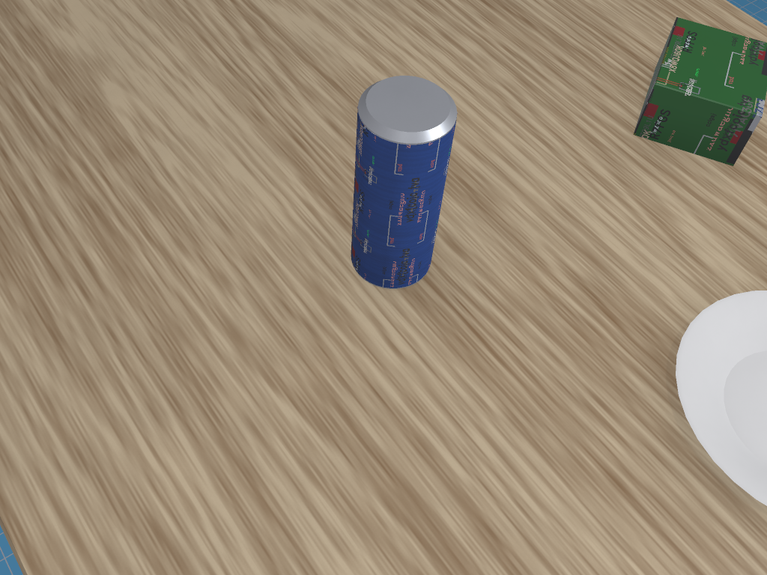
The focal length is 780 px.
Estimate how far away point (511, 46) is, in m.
0.67
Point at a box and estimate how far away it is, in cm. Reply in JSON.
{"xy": [705, 92], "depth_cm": 56.8}
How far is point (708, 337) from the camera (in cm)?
48.2
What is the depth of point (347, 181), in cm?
56.2
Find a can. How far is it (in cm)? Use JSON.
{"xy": [399, 178], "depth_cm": 42.2}
